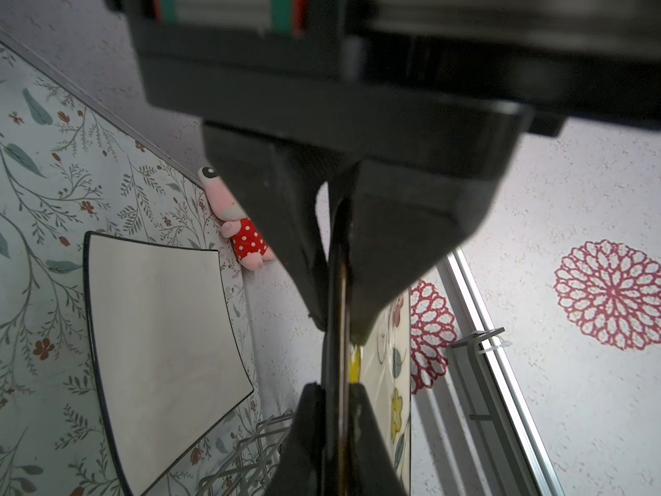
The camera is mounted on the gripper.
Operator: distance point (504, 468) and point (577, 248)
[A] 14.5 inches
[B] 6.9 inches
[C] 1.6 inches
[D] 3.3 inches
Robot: [A]
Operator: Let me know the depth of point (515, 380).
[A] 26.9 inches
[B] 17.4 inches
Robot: [B]
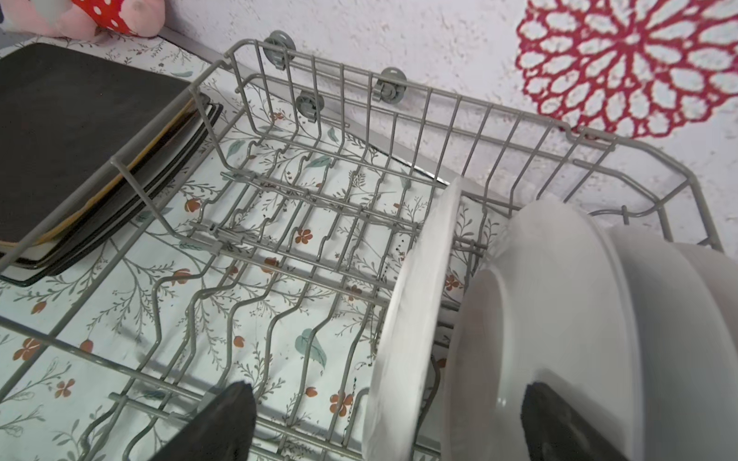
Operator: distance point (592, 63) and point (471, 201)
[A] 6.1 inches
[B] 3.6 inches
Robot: [A]
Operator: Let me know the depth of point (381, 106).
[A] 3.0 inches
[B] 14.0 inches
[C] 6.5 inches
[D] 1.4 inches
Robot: [B]
